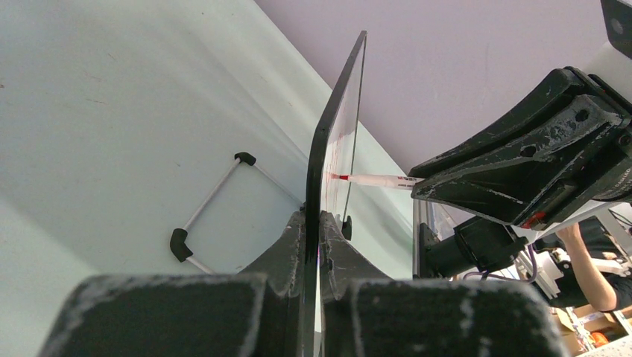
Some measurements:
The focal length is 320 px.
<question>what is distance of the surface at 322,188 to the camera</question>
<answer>~129 millimetres</answer>
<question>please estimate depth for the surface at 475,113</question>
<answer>~722 millimetres</answer>
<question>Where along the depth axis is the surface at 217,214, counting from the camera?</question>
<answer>~297 millimetres</answer>
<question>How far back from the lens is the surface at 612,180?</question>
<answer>~194 millimetres</answer>
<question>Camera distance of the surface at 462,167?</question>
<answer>~225 millimetres</answer>
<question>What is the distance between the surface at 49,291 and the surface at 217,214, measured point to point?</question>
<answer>~135 millimetres</answer>
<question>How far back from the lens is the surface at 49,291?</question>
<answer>~179 millimetres</answer>
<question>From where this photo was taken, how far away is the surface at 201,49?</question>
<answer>~437 millimetres</answer>
